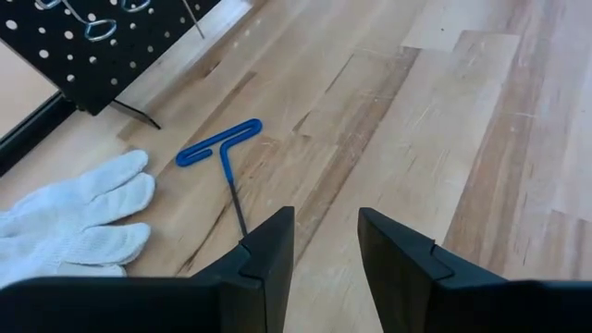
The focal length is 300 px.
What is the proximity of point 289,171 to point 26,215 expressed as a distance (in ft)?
0.734

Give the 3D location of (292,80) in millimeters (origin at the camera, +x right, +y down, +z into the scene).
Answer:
(-6, -84, 281)

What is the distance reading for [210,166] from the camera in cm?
24.7

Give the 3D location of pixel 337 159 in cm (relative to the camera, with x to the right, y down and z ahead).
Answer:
(2.8, -0.8, 22.0)

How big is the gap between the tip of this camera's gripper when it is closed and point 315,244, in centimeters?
8.3

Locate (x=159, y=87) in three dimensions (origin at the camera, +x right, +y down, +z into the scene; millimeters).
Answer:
(-155, -93, 332)

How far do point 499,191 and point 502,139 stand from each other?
0.040 meters

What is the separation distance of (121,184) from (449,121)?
10.38 inches

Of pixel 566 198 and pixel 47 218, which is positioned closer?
pixel 566 198

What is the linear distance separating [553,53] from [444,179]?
0.141m

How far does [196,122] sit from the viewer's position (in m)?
0.282

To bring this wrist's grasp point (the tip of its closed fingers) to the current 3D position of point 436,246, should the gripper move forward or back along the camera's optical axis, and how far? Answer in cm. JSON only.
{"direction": "back", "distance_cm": 3.6}

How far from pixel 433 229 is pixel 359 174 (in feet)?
0.194

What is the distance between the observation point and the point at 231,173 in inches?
9.30

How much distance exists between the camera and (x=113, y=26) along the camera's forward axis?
0.280m

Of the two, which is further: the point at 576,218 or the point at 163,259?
the point at 163,259

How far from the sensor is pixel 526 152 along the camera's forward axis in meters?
0.187

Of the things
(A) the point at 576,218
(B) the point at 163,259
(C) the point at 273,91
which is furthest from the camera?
(C) the point at 273,91

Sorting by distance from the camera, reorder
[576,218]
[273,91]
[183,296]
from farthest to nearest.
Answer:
[273,91]
[576,218]
[183,296]

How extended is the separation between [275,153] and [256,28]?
0.193 m

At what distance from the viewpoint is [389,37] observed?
0.281 m

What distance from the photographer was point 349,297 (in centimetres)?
16.7

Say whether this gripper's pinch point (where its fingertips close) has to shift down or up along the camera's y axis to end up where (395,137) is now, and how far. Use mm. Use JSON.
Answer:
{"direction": "up", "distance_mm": 43}

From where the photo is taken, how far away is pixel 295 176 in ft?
0.724

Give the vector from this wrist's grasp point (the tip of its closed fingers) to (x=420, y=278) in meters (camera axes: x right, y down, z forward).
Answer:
(0.015, 0.003, -0.048)

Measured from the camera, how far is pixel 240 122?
26.7cm

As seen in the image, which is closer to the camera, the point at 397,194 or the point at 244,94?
the point at 397,194
